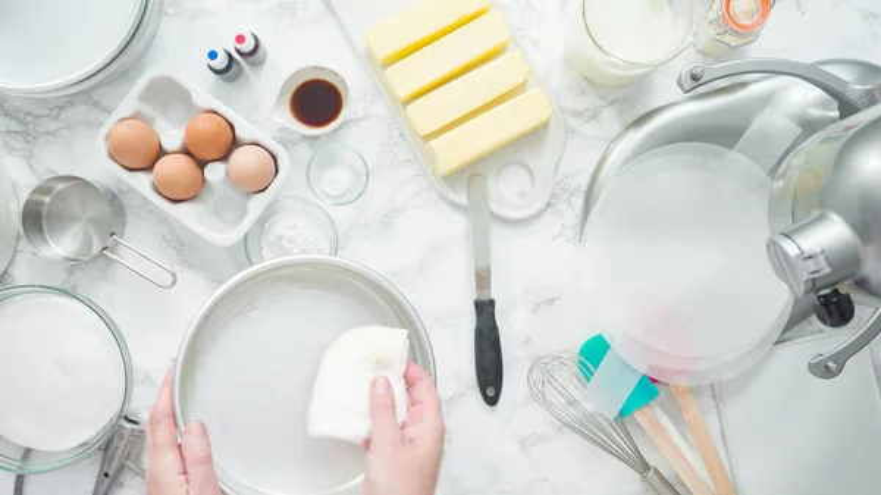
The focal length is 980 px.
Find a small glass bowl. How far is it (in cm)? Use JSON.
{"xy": [291, 221], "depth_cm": 93.1}
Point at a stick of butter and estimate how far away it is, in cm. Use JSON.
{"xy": [491, 131], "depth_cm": 90.8}
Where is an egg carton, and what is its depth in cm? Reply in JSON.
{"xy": [215, 196], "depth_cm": 89.8}
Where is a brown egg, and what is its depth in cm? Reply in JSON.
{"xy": [134, 144], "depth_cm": 85.4}
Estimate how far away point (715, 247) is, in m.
0.889
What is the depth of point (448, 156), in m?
0.904
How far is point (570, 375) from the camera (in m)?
0.926
